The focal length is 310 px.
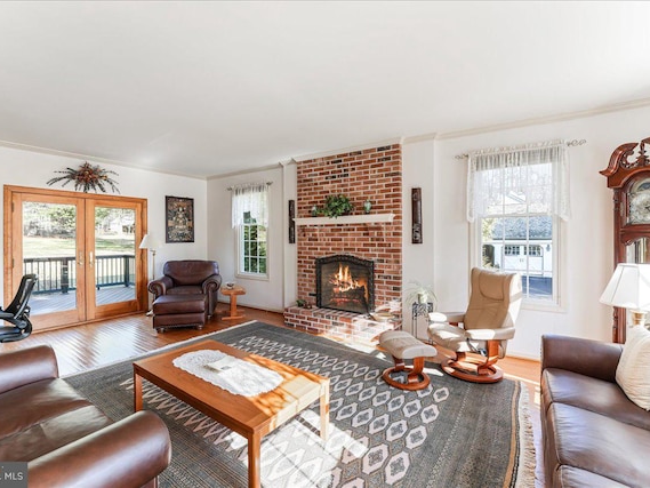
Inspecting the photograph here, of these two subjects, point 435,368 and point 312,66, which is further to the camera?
point 435,368

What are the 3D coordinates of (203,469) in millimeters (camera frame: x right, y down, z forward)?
(-677, 1253, 1699)

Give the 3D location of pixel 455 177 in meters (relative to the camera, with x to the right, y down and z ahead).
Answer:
(1.56, -0.79, 3.78)

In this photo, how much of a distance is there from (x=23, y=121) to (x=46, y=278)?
222 cm

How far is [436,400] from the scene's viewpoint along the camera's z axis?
8.05 ft

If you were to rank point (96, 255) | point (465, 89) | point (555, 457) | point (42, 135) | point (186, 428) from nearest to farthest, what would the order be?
point (555, 457) < point (186, 428) < point (465, 89) < point (42, 135) < point (96, 255)

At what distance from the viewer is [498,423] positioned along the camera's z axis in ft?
7.12

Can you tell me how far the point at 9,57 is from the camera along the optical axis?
207cm

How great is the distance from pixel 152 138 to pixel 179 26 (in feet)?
7.93

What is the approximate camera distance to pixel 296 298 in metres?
4.98

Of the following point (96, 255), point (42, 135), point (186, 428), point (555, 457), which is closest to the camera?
point (555, 457)

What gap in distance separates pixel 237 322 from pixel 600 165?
4.71 meters

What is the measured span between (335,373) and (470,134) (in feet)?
10.0

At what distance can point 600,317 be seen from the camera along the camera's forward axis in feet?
10.3

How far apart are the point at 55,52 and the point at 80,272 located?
11.8ft

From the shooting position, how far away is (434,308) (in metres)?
3.84

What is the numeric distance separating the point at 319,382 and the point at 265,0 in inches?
87.4

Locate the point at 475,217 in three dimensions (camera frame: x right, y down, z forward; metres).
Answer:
(1.72, -0.30, 3.62)

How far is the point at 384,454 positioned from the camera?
1.85 metres

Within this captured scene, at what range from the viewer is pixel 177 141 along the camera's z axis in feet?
12.9

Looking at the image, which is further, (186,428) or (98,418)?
(186,428)

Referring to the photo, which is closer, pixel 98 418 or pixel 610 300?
pixel 98 418

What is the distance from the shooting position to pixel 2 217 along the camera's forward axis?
12.7 feet
